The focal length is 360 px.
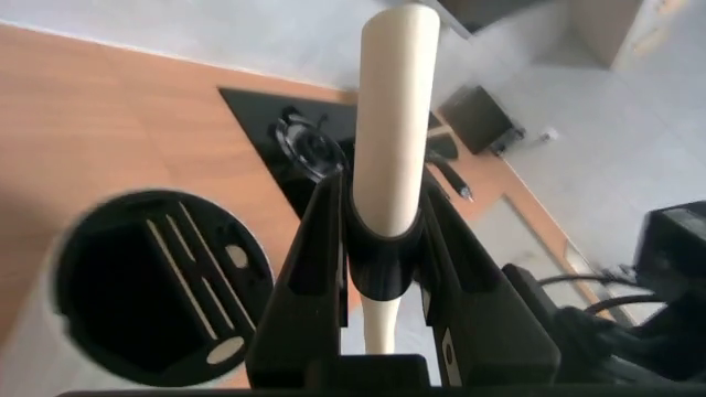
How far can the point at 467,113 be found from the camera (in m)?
1.460

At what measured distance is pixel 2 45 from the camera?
39.7cm

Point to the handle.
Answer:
(388, 131)

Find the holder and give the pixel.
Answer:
(154, 288)
